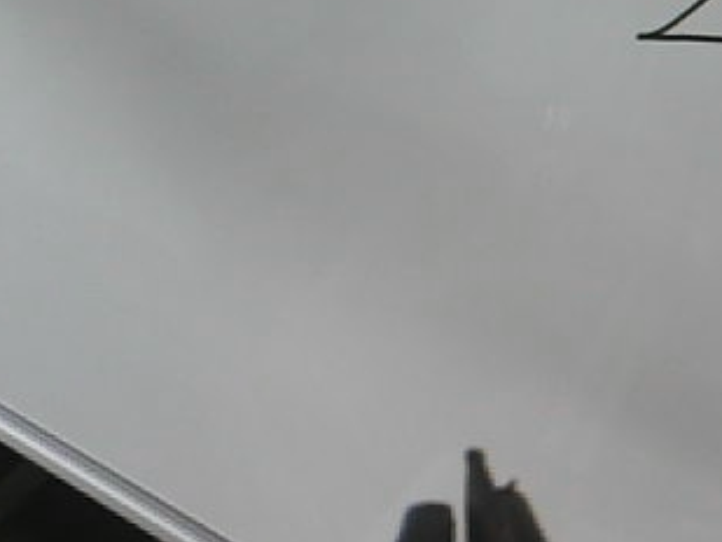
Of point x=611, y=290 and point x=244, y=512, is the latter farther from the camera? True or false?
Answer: true
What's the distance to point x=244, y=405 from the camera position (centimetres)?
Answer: Around 49.8 cm.
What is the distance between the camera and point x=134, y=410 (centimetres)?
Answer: 53.1 cm, roughly.
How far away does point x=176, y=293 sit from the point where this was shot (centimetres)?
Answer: Looks like 50.9 cm.
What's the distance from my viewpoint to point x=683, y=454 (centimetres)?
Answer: The camera is 39.3 cm from point x=683, y=454.
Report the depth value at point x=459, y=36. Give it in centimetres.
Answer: It's 42.7 cm away.
